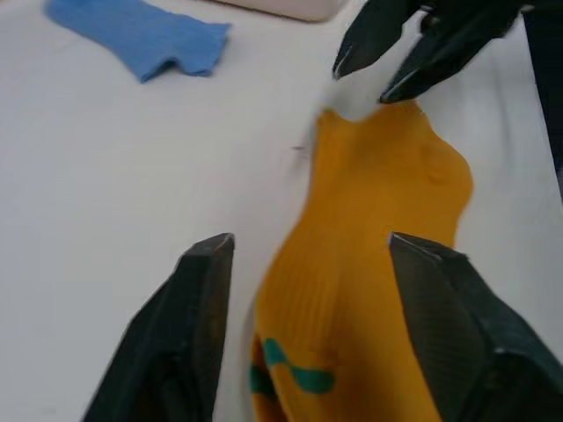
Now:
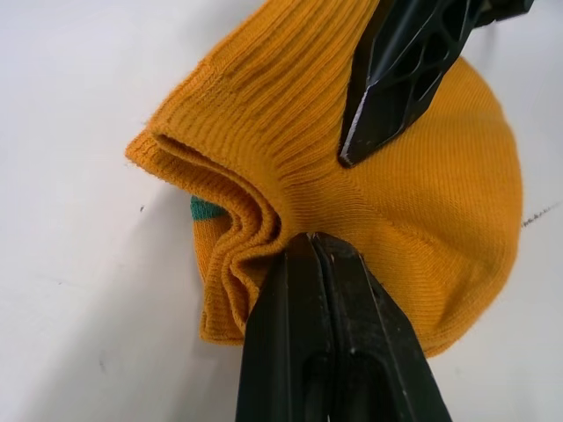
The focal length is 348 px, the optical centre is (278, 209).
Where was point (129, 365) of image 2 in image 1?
out of view
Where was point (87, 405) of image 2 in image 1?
out of view
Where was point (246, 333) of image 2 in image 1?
on the gripper
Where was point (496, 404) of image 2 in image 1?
out of view
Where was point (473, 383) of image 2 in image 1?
out of view
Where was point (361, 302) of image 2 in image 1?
on the gripper
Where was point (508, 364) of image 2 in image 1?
out of view
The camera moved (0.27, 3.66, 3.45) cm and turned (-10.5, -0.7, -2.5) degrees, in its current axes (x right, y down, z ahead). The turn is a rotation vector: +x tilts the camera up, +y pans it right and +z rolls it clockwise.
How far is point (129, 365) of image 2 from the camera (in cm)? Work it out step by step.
Match in image 1: out of view, so can't triangulate
Depth ≈ 9.1 cm
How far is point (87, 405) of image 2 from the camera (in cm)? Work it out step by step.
Match in image 1: out of view, so can't triangulate
Depth ≈ 8.7 cm
